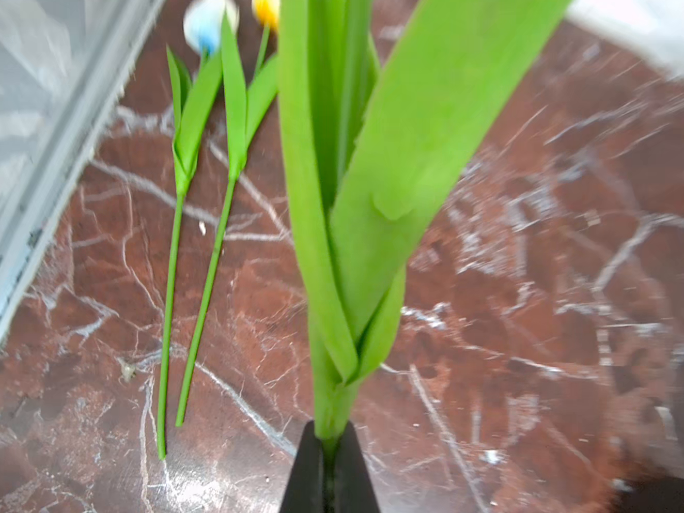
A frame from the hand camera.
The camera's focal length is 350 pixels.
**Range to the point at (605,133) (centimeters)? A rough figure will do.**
31 cm

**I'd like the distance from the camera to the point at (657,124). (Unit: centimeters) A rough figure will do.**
32 cm

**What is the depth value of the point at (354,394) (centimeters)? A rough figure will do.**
8 cm

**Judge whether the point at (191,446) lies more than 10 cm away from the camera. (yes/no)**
yes

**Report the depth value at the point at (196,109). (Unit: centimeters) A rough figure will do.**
25 cm

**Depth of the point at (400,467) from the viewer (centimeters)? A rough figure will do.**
27 cm

